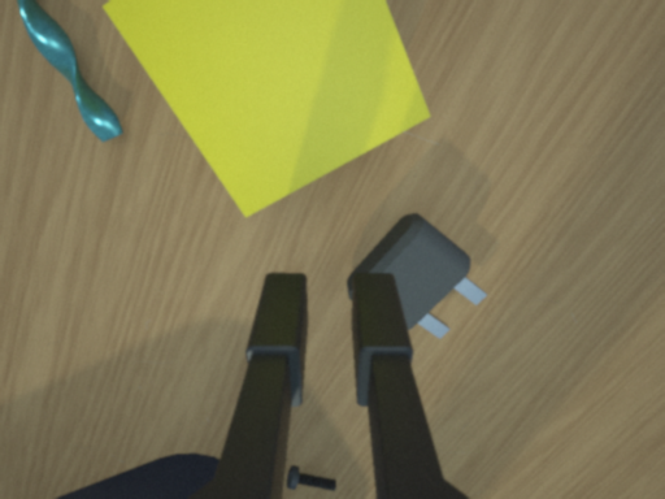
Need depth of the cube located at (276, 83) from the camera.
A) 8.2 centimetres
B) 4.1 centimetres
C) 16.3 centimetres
A) 8.2 centimetres
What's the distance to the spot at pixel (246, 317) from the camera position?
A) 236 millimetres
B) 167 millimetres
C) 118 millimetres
B) 167 millimetres
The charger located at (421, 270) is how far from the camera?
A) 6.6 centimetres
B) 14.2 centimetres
B) 14.2 centimetres
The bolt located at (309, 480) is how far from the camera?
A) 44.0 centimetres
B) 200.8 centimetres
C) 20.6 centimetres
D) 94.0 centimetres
C) 20.6 centimetres
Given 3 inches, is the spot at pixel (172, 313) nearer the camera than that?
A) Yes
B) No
B) No
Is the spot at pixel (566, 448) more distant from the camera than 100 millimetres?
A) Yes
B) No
A) Yes
